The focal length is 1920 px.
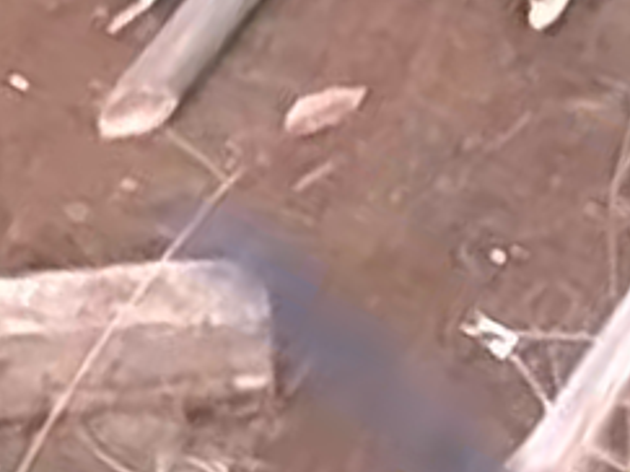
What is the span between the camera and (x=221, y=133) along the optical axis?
6.732ft

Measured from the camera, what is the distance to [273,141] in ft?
6.74

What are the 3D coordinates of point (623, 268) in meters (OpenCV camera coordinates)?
(0.313, 0.033, 1.970)

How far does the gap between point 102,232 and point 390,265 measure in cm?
29.9

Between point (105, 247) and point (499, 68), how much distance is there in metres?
0.51

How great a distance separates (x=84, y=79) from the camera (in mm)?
2087

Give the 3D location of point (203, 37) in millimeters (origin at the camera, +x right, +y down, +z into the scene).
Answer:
(-123, -218, 2112)

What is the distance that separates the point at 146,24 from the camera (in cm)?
211.9

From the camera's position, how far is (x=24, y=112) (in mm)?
2068

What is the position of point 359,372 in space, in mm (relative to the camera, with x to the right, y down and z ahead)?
(43, 132, 1875)

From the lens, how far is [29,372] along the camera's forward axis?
5.815 feet

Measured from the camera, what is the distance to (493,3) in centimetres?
222.3

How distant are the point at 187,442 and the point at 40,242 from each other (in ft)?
0.96

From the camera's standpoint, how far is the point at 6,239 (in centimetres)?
196.5

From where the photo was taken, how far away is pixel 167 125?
2057mm
